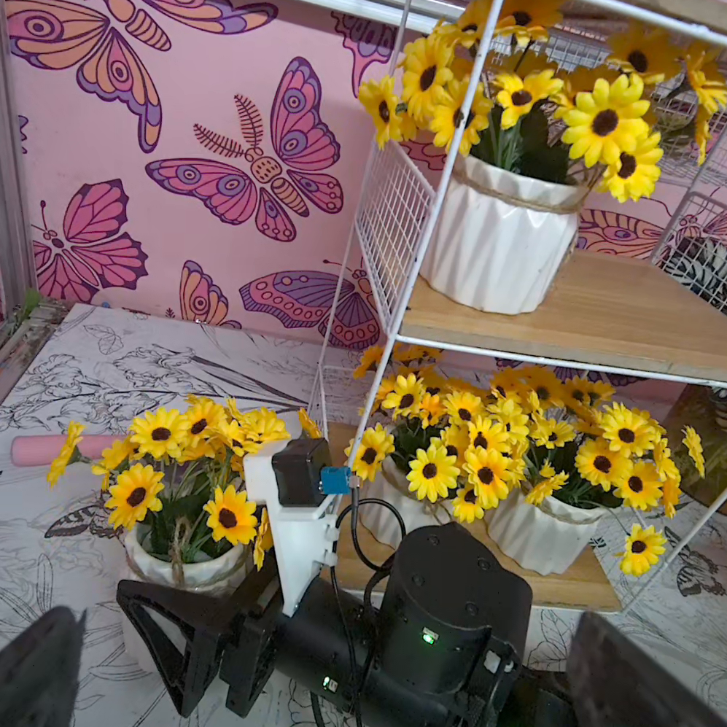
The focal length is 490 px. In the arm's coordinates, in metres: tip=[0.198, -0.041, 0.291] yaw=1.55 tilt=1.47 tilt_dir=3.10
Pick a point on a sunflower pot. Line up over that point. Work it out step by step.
Sunflower pot: at (506, 227)
Where the gripper would land: below the image
Offset right in the image ≈ 0.105 m
Offset up in the image ≈ 0.230 m
Image right, in the arm's axes = (cos(yaw), sin(yaw)) = (cos(1.55), sin(1.55)) = (0.021, 1.000)
Image up, in the arm's axes = (-sin(yaw), cos(yaw)) = (-1.000, 0.021)
Move = offset right × image right + offset up × image up = 0.105 × (0.021, 1.000) + 0.230 × (-1.000, 0.021) = (-0.228, 0.110) m
Goal = tip + move = (0.198, -0.041) + (-0.228, 0.110) = (-0.030, 0.069) m
Length of the move = √((-0.228)² + 0.110²) = 0.253 m
Already lined up (within 0.02 m)? 0.253 ≥ 0.02, so no
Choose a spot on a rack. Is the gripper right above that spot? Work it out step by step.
Rack: at (720, 324)
Where the gripper would land: below the image
Offset right in the image ≈ 0.319 m
Offset up in the image ≈ 0.280 m
Image right, in the arm's axes = (cos(yaw), sin(yaw)) = (cos(1.55), sin(1.55)) = (0.021, 1.000)
Image up, in the arm's axes = (-sin(yaw), cos(yaw)) = (-1.000, 0.021)
Move = offset right × image right + offset up × image up = 0.319 × (0.021, 1.000) + 0.280 × (-1.000, 0.021) = (-0.273, 0.325) m
Goal = tip + move = (0.198, -0.041) + (-0.273, 0.325) = (-0.075, 0.284) m
Length of the move = √((-0.273)² + 0.325²) = 0.424 m
Lined up (within 0.02 m)? 0.424 ≥ 0.02, so no
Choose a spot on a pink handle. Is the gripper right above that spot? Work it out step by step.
Pink handle: at (35, 448)
Where the gripper would land: below the image
Offset right in the image ≈ -0.210 m
Offset up in the image ≈ 0.283 m
Image right, in the arm's axes = (cos(yaw), sin(yaw)) = (cos(1.55), sin(1.55)) = (0.021, 1.000)
Image up, in the arm's axes = (-sin(yaw), cos(yaw)) = (-1.000, 0.021)
Move = offset right × image right + offset up × image up = -0.210 × (0.021, 1.000) + 0.283 × (-1.000, 0.021) = (-0.287, -0.204) m
Goal = tip + move = (0.198, -0.041) + (-0.287, -0.204) = (-0.089, -0.245) m
Length of the move = √((-0.287)² + (-0.204)²) = 0.352 m
Lined up (within 0.02 m)? 0.352 ≥ 0.02, so no
